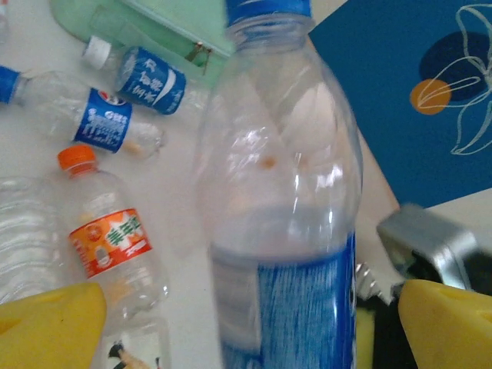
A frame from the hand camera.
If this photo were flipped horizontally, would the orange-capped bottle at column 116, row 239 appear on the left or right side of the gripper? Right
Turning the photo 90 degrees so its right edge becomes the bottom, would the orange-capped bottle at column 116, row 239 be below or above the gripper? Above
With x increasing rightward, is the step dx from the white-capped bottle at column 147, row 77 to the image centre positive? Yes
